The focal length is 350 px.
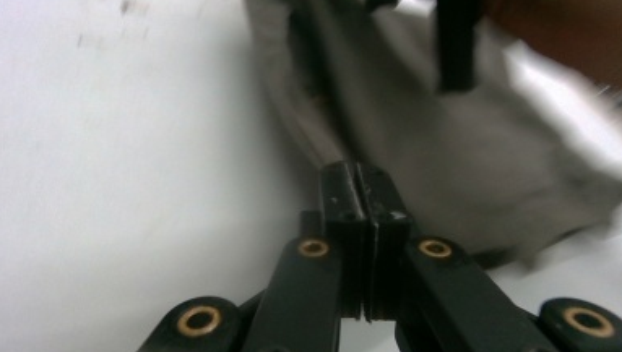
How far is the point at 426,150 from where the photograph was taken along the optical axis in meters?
0.21

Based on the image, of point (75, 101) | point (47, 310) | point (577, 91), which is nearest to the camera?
point (47, 310)

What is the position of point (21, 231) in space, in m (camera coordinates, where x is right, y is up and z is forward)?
(-0.089, -0.017, 0.108)

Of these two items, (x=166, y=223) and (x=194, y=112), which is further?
(x=194, y=112)

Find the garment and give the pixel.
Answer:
[476,166]

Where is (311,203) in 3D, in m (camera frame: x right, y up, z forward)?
(0.000, -0.012, 0.158)

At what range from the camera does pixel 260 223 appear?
5.57 inches

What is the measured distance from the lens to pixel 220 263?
125 mm

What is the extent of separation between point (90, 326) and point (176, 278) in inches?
1.04

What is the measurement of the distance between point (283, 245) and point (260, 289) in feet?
0.07

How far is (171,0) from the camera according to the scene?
0.22m

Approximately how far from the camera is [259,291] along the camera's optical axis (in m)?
0.12

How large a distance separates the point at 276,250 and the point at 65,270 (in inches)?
2.68

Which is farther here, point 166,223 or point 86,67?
point 86,67

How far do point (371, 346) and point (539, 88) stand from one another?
1.212 feet

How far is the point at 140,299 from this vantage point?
0.11 meters

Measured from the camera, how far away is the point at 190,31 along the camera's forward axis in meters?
0.20

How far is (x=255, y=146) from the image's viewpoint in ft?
0.55
